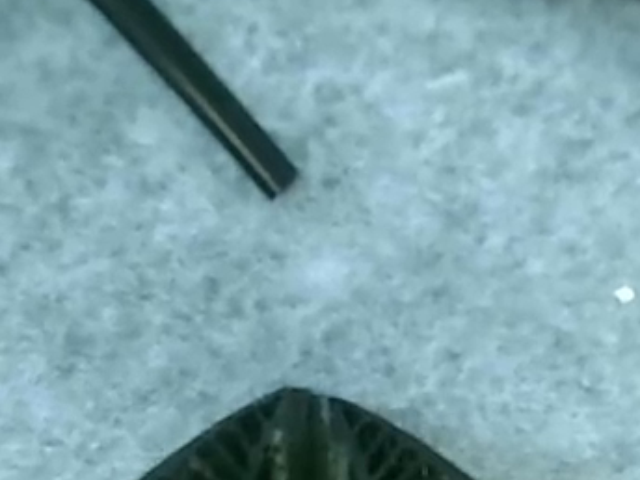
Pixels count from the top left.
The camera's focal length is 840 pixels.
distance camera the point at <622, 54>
Around 9.0 cm.

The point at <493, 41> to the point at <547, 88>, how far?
Approximately 0.8 cm.

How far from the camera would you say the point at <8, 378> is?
The camera is 11.7 cm from the point at <8, 378>.

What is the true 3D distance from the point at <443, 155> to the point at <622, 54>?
Looks like 2.2 cm.

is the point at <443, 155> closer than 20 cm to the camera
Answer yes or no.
yes

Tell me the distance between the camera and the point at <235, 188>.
Depth: 10.2 cm.

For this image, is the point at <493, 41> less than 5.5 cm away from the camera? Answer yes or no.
no

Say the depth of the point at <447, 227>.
About 10.0 cm.

